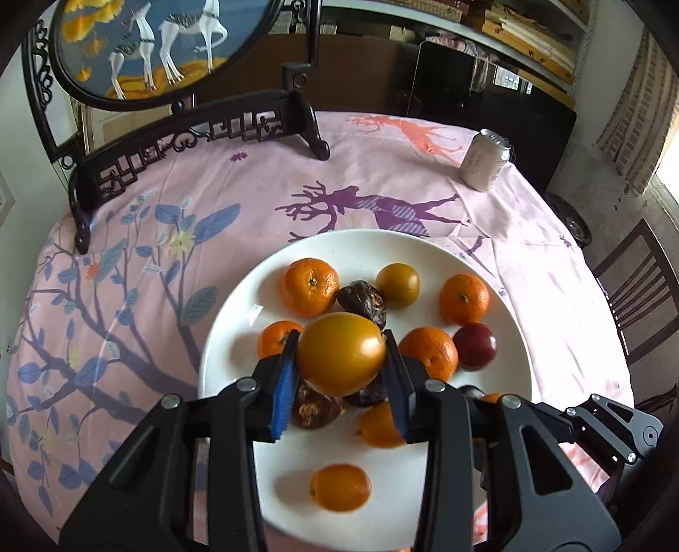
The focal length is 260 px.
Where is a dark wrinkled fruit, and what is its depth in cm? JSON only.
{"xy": [361, 299], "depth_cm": 18.4}
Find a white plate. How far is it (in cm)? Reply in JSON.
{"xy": [343, 246], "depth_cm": 22.2}
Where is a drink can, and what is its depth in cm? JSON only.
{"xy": [489, 152], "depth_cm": 30.9}
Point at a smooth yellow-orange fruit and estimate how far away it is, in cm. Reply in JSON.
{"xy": [340, 487], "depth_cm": 11.0}
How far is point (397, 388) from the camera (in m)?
0.09
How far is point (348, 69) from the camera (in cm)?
76.9
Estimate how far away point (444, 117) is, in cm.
184.1
